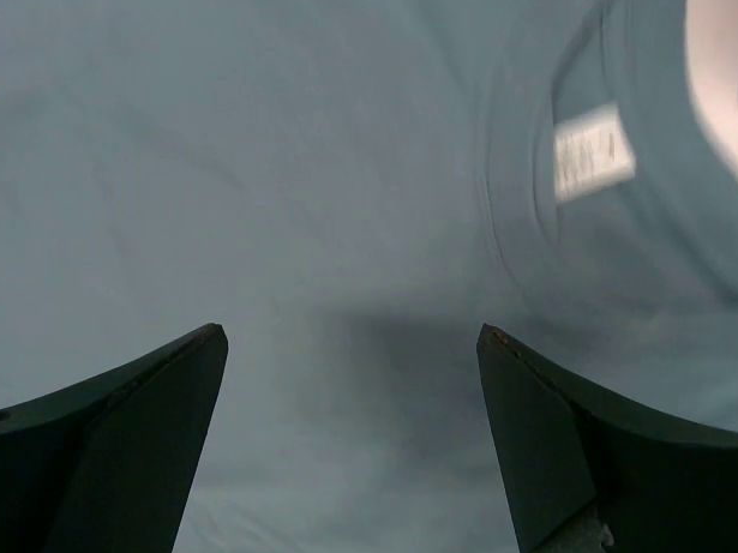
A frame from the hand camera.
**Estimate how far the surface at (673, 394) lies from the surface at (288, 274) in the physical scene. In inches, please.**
7.4 inches.

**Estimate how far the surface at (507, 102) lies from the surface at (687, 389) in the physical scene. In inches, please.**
5.8 inches.

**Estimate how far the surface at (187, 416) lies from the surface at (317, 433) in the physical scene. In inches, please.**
5.7 inches.

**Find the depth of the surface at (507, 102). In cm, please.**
20.0 centimetres.

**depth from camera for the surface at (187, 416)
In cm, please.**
11.8 centimetres.

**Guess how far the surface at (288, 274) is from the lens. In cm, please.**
24.1 centimetres.

